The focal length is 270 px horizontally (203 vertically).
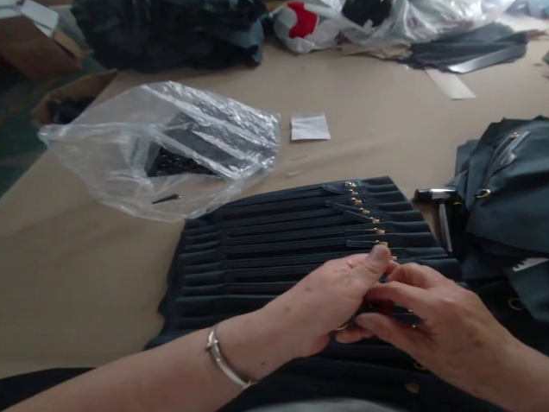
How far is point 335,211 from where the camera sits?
35.0 centimetres

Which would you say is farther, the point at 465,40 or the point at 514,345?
the point at 465,40

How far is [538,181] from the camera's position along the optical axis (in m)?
0.293

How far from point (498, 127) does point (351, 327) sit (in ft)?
1.630

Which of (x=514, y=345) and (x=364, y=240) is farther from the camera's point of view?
(x=364, y=240)

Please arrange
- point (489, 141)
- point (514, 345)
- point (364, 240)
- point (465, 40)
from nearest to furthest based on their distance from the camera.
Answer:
point (514, 345) → point (364, 240) → point (489, 141) → point (465, 40)

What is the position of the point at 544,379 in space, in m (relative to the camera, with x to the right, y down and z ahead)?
(0.164, 0.142, 0.131)

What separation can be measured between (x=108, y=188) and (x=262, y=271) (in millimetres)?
292

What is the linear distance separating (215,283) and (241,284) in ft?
0.096

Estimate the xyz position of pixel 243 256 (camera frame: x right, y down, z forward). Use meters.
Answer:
(-0.034, 0.081, 0.332)

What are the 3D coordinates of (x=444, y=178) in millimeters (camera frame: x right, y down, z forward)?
(289, -63, 420)

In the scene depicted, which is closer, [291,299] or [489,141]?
[291,299]

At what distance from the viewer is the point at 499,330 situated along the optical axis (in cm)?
15.3

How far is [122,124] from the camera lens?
14.81 inches

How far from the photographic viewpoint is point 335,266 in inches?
8.47

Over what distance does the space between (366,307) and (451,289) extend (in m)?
0.073

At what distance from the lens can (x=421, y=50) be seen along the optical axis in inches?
27.54

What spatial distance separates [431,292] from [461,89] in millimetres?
686

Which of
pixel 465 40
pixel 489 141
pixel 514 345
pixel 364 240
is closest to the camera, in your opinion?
pixel 514 345

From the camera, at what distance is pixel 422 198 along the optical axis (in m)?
0.381

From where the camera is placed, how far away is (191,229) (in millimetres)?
381

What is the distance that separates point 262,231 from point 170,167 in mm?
277

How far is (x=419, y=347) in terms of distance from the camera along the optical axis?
0.545ft
